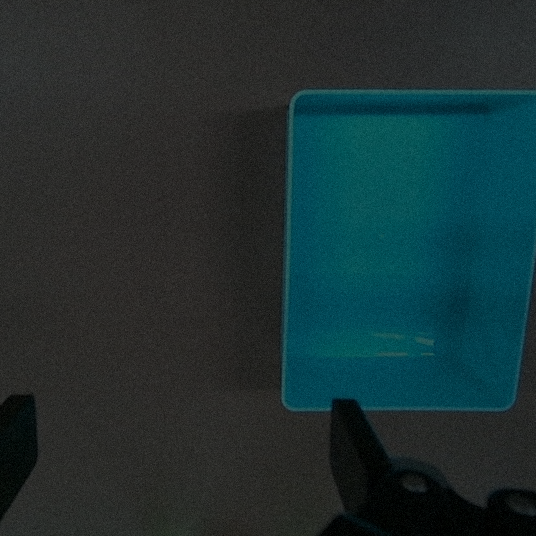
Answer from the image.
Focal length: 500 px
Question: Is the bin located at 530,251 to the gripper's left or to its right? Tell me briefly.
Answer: Right, that's it.

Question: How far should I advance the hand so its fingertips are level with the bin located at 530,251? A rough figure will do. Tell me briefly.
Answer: Around 32 centimetres to go.

